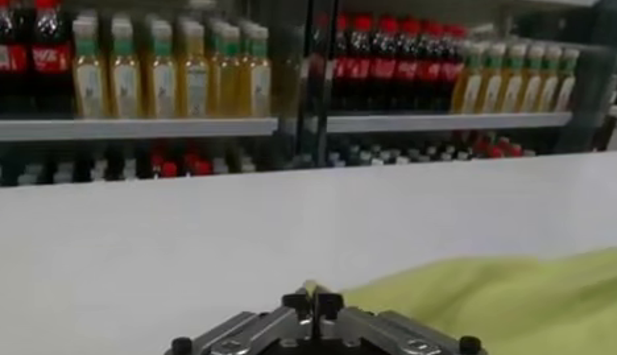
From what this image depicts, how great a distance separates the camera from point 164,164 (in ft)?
3.22

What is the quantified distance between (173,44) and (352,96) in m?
0.45

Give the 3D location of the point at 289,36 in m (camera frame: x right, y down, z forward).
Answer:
(-0.043, -0.302, 0.947)

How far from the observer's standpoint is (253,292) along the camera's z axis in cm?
29.9

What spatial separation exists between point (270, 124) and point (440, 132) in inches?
28.29

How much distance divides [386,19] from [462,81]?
29.5cm

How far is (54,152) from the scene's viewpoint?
1059 millimetres

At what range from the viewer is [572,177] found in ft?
2.02

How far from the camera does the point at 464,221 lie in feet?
1.46

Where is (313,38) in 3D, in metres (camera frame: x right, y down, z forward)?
(0.008, -0.293, 0.938)

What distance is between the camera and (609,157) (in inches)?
28.69

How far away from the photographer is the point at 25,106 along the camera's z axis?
833 mm

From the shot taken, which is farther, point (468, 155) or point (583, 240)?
point (468, 155)

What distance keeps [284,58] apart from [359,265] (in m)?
0.71

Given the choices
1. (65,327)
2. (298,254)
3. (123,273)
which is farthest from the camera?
(298,254)

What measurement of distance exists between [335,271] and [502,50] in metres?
1.12

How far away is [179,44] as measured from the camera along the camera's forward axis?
3.054ft

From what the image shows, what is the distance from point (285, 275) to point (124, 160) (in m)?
0.88

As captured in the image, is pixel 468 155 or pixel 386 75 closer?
pixel 386 75

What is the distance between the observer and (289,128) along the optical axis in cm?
98.7

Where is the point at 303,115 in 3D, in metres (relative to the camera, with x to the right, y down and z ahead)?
(-0.012, -0.135, 0.963)

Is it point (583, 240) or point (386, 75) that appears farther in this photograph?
point (386, 75)

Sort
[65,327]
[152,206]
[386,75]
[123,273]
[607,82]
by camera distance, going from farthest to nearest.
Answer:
[607,82]
[386,75]
[152,206]
[123,273]
[65,327]
